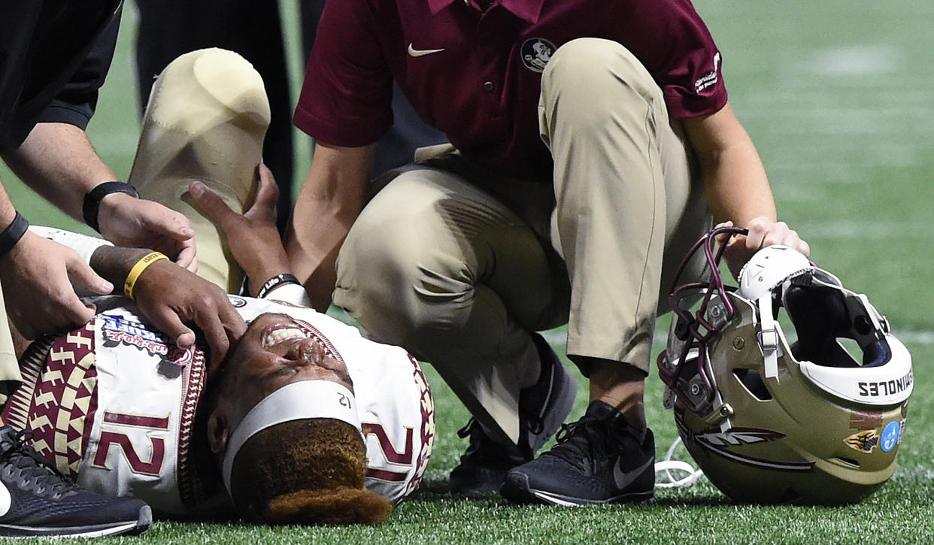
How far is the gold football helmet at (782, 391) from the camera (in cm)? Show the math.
Edges: (739, 227), (740, 503)
Actual size ~ 31.6 cm
Size in pixels = sqrt((740 - 739)**2 + (503 - 227)**2) = 276 px
Focal length ~ 12620 px
Depth = focal length * actual size / size in pixels = 12620 * 31.6 / 276 = 1444.9 cm
